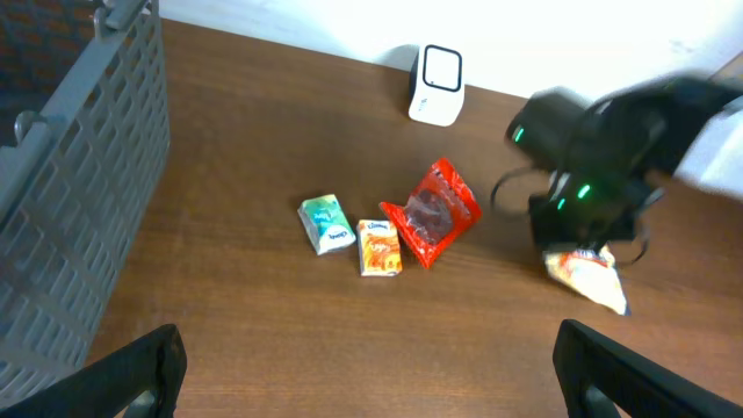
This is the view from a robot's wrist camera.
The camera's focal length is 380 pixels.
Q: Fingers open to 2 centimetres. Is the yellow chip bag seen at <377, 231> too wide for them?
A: Yes
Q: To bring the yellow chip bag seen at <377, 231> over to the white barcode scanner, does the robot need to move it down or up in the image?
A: Up
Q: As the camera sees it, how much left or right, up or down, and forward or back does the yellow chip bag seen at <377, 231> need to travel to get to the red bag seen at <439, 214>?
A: Right 9.1 centimetres, up 2.3 centimetres and forward 4.3 centimetres
